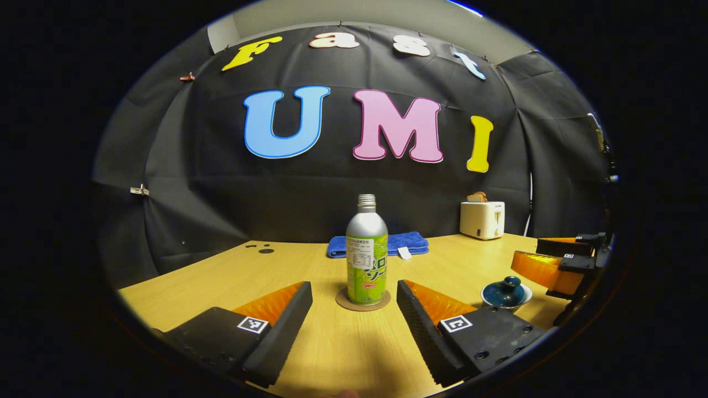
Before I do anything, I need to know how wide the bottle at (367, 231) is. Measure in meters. 0.061 m.
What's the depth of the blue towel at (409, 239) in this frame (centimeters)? 60.0 cm.
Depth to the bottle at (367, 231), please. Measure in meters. 0.240 m.
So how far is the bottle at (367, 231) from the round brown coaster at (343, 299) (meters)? 0.158 m.
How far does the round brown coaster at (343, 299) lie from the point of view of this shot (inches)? 10.6 in.
